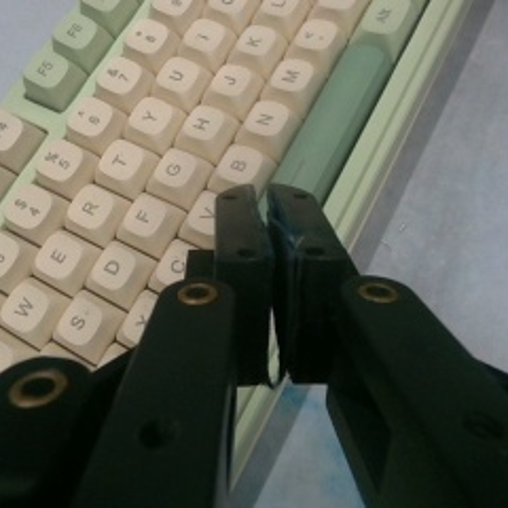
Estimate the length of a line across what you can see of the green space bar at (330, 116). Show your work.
Physical size ~ 1.7 cm
Opposite edges: (313, 107), (358, 131)
Apparent size = sqrt((358 - 313)**2 + (131 - 107)**2) = 51 px
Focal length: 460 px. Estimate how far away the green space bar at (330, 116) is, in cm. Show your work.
Distance from the camera = focal length * physical size / apparent size = 460 * 1.7 / 51 = 15.3 cm
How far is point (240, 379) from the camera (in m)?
0.086
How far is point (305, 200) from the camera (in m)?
0.105
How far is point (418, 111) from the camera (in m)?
0.168
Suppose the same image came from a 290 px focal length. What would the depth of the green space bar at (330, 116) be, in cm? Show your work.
Distance from the camera = focal length * physical size / apparent size = 290 * 1.7 / 51 = 9.7 cm
